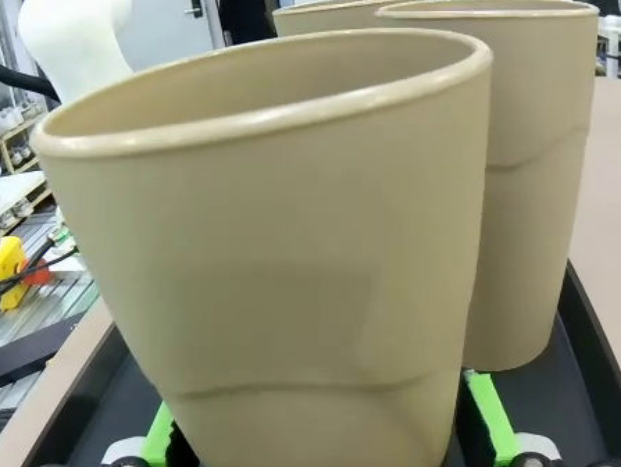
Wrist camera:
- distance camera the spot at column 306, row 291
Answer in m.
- 0.069 metres
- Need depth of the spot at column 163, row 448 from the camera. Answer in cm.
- 10.1 centimetres
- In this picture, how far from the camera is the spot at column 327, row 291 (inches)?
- 2.7 inches
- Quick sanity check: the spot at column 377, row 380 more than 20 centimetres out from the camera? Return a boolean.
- false
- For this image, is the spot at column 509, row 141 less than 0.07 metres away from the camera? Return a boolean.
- false
